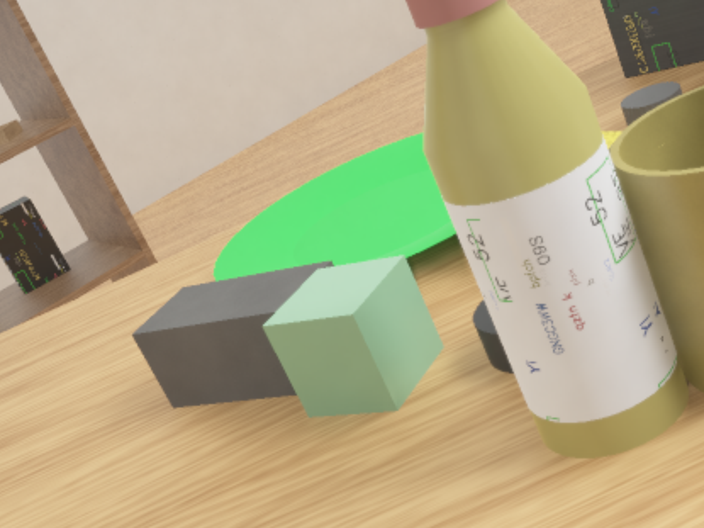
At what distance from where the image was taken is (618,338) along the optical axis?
0.35 metres

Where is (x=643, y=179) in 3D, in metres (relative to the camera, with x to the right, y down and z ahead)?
(0.090, -0.026, 0.337)

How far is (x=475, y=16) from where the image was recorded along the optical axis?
0.32 metres

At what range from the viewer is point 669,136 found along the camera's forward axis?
387 mm

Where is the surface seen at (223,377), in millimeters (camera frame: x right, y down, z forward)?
(-59, 52, 517)

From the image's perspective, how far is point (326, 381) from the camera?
1.507ft

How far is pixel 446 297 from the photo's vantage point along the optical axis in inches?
20.78

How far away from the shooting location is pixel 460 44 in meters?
0.33

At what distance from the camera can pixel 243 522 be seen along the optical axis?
1.383 feet

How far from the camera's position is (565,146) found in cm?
32.5
